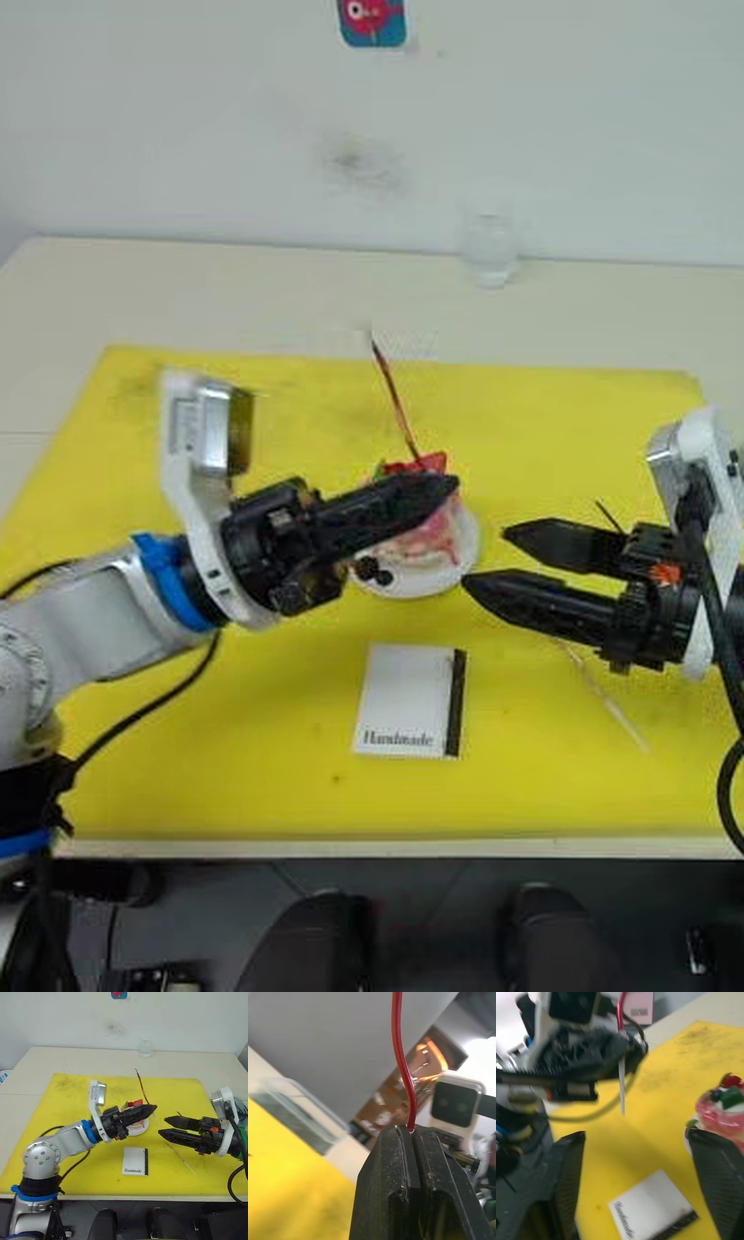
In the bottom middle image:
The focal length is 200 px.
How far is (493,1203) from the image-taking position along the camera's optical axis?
321 mm

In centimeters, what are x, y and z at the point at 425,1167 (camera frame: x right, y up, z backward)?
(1.7, -1.6, -6.2)

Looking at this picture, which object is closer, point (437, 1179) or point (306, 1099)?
point (437, 1179)

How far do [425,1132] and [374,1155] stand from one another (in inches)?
0.88

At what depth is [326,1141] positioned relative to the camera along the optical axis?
42.8 cm

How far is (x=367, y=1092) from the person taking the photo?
84.9 cm

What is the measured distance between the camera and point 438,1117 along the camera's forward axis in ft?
0.667

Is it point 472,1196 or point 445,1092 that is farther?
point 445,1092

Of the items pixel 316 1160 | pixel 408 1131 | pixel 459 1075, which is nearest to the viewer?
pixel 408 1131

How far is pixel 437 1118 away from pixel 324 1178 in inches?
9.78

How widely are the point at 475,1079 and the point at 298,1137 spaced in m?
0.362

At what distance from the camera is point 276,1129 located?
0.397 metres

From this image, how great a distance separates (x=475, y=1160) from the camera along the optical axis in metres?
0.175

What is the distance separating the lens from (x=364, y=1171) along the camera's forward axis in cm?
6.9

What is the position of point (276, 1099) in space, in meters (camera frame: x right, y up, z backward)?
(-0.193, 0.033, -0.424)

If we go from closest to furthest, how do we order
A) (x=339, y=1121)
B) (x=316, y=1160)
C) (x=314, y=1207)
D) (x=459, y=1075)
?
(x=459, y=1075) < (x=314, y=1207) < (x=316, y=1160) < (x=339, y=1121)

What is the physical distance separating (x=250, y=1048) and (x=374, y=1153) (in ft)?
2.605

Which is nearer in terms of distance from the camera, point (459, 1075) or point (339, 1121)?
point (459, 1075)

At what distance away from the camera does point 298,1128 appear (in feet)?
1.411

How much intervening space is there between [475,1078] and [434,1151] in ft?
0.480

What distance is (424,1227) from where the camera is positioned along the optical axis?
61 mm

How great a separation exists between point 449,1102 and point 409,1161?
14.3cm

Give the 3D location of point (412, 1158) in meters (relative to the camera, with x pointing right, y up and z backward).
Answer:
(0.013, -0.014, -0.066)
